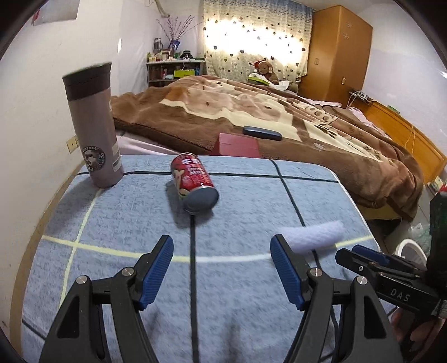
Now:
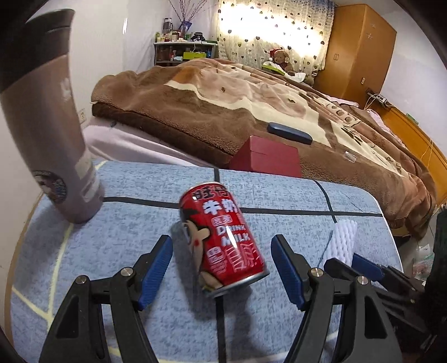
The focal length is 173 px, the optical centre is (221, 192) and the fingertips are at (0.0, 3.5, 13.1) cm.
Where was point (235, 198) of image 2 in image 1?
[205, 168]
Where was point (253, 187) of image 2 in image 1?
[218, 162]
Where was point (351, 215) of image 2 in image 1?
[299, 179]
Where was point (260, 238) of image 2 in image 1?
[220, 187]
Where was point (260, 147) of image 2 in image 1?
[227, 140]
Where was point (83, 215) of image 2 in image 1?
[111, 181]
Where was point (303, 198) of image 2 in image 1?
[256, 167]
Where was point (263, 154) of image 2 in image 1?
[229, 144]
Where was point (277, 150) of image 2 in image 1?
[241, 141]
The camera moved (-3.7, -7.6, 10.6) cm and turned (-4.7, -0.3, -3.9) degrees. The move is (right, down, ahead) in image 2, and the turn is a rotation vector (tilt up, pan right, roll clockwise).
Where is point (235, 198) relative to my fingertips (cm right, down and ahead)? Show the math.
Match in image 1: (205, 168)
Lens distortion: small
Without the rotation = (205, 168) rotated by (4.7, 0.3, 3.9) degrees = (208, 152)
Disparity in y = 152 - 198 = -46 px
Pixels from centre = 152 - 192 = -40 px
Depth = (focal length * move down - pixels from centre * move ahead) / disparity = (173 * (-7.6) - (-40) * 10.6) / (-46) = (-1314.8 - (-424)) / (-46) = -890.8 / (-46) = 19.4 cm
Right of the camera = (x - centre x) * depth / focal length = (235 - 221) * 19.4 / 173 = 1.6 cm
Down from the camera = (y - centre y) * depth / focal length = (198 - 192) * 19.4 / 173 = 0.7 cm
Offset = (right, down, depth) - fingertips = (1.6, 0.7, 19.4) - (0.0, 3.5, 13.1) = (1.6, -2.8, 6.3) cm
If I closed now, would that point be between the fingertips? no
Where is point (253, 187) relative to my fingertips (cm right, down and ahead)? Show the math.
Match in image 1: (218, 162)
Lens distortion: small
Without the rotation = (218, 162) rotated by (4.7, 0.3, 3.9) degrees = (221, 147)
Disparity in y = 147 - 187 = -40 px
Pixels from centre = 147 - 192 = -45 px
Depth = (focal length * move down - pixels from centre * move ahead) / disparity = (173 * (-7.6) - (-45) * 10.6) / (-40) = (-1314.8 - (-477)) / (-40) = -837.8 / (-40) = 20.9 cm
Right of the camera: about 4.0 cm
Down from the camera: about -0.6 cm
Offset = (right, down, depth) - fingertips = (4.0, -0.6, 20.9) - (0.0, 3.5, 13.1) = (4.0, -4.1, 7.8) cm
If I closed now, would that point be between the fingertips? no
